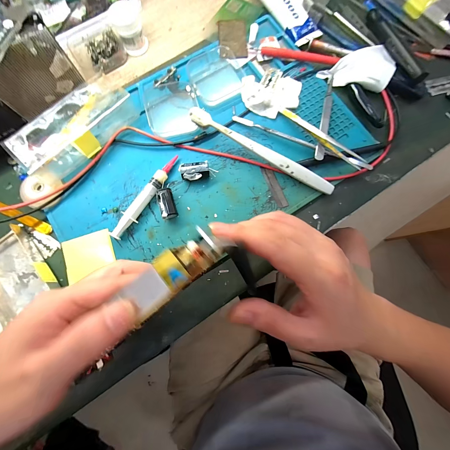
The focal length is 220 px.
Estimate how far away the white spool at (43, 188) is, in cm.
24.6
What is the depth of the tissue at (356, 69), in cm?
27.5
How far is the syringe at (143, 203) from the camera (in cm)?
24.7
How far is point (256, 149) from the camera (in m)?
0.242
